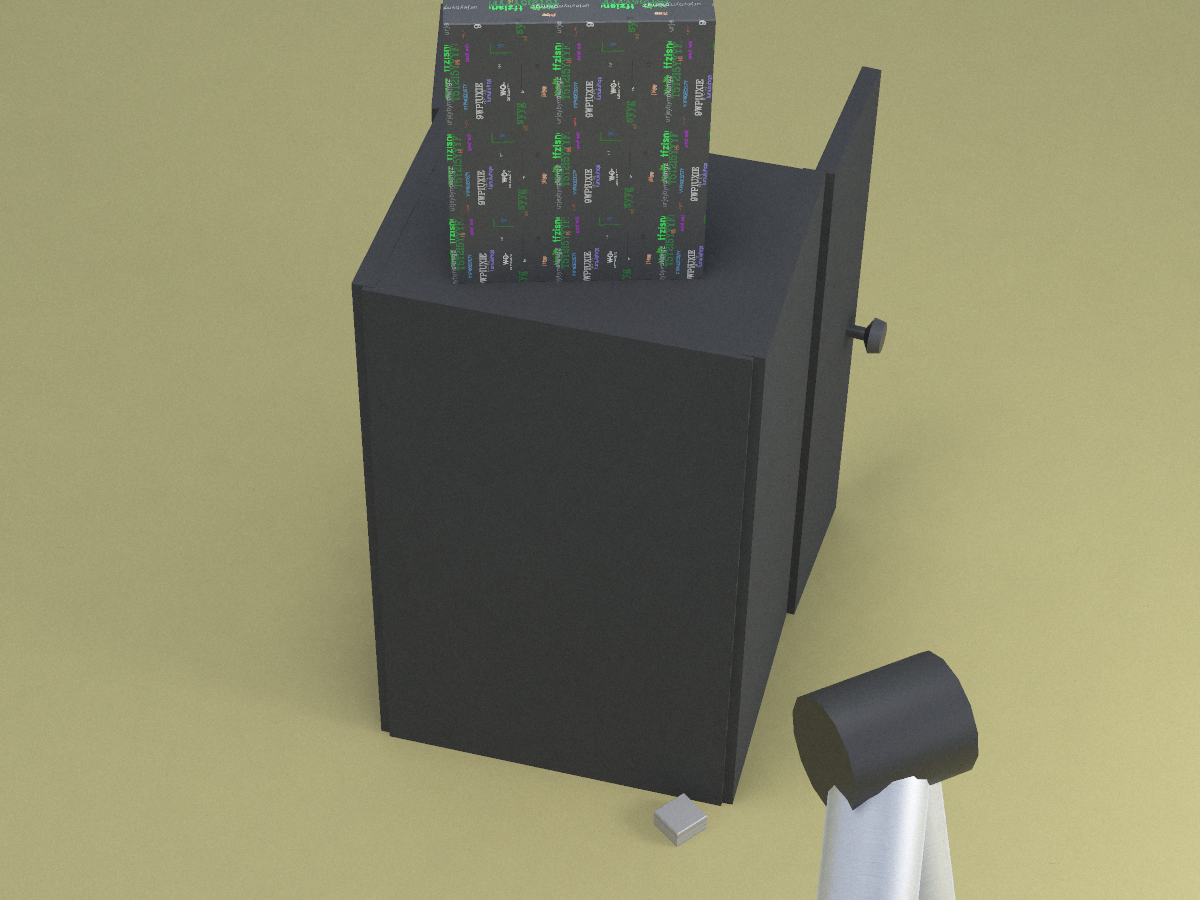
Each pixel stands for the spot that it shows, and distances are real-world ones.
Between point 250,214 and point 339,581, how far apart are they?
474mm

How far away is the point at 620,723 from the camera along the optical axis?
6.384 feet

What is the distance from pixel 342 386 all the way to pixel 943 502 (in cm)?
52.0

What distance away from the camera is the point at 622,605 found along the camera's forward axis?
1.859m

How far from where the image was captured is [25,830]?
195.7 cm

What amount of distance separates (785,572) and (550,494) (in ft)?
1.012

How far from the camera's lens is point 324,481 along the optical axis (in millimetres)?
2220

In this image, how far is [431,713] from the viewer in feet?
6.540

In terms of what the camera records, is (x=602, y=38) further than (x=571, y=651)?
No

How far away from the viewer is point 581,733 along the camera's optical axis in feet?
6.446

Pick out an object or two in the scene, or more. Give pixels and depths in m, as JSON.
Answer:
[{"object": "box", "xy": [578, 138], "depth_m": 1.647}]

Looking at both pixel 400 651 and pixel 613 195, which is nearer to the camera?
pixel 613 195

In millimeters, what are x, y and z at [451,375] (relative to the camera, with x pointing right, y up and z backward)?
(-97, 48, -1750)

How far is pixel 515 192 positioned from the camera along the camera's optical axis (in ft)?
5.491

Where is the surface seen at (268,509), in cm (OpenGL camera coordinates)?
(-27.0, -4.9, -219.6)

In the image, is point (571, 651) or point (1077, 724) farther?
point (1077, 724)

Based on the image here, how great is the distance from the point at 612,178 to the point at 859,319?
0.741 metres

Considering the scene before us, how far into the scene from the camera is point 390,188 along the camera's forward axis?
2499 mm
